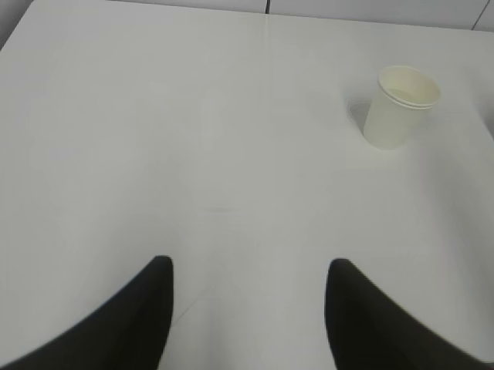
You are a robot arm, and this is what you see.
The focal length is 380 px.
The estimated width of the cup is 6 centimetres.
